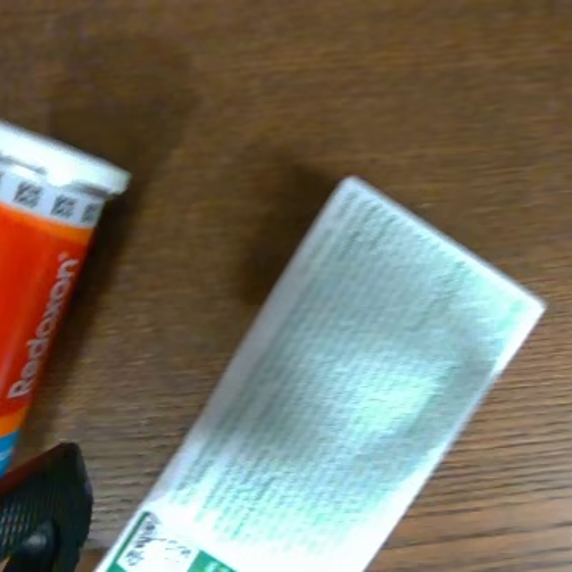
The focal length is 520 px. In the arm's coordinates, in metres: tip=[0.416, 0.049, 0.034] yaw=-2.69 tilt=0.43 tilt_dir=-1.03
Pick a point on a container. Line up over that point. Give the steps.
Container: at (40, 188)
Where the gripper would land: (341, 441)
Gap right in the picture ≈ -0.064 m
Gap up in the picture ≈ 0.053 m
Picture right, in the arm's axes = (cos(yaw), sin(yaw)) = (cos(-2.69), sin(-2.69)) = (-0.900, -0.436)
Picture up, in the arm's axes = (-sin(yaw), cos(yaw)) = (0.436, -0.900)
Move = gap right × picture right + gap up × picture up = -0.064 × (-0.900, -0.436) + 0.053 × (0.436, -0.900) = (0.081, -0.020) m
New position = tip + move = (0.416, 0.049) + (0.081, -0.020) = (0.497, 0.029) m
Length of the move = √(0.081² + (-0.020)²) = 0.083 m
Lined up already (within 0.02 m)? 0.083 ≥ 0.02, so no
